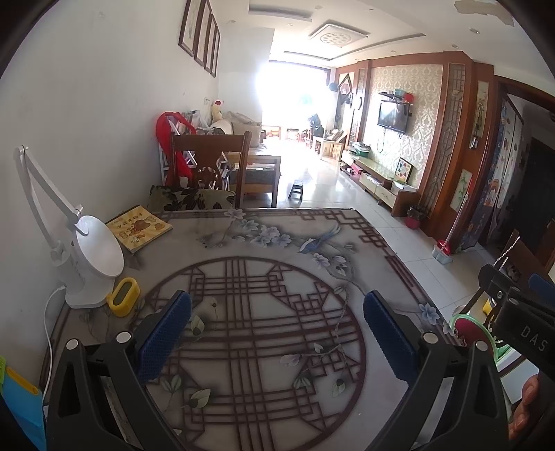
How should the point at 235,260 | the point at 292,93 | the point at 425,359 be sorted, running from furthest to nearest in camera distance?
the point at 292,93 > the point at 235,260 > the point at 425,359

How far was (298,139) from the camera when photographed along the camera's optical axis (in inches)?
201.19

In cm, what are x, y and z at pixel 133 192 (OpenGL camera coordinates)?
(-60.5, 17.3, -73.6)

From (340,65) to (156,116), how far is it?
16.247ft

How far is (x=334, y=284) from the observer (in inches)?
17.70

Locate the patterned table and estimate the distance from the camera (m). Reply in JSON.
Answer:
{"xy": [264, 249], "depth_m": 0.531}

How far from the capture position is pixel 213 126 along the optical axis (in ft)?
6.629

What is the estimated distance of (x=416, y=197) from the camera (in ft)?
7.680

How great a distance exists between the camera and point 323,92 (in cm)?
438.2

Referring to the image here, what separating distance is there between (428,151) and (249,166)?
228.0 centimetres

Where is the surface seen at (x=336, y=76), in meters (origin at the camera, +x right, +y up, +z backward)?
(1.480, 3.969, -4.170)

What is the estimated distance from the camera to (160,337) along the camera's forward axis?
2.87 inches

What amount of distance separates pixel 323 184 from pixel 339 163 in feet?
3.940

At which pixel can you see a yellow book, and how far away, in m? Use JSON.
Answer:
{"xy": [139, 227], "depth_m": 0.545}

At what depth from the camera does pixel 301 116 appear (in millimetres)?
4754

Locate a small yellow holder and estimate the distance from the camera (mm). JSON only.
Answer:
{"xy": [123, 296], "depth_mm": 322}

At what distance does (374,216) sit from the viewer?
7.974ft

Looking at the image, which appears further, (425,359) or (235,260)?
(235,260)

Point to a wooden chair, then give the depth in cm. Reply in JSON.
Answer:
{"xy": [211, 167], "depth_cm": 97.2}

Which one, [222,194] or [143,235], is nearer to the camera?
[143,235]

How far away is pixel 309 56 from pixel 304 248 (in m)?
5.009

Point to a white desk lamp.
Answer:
(86, 263)
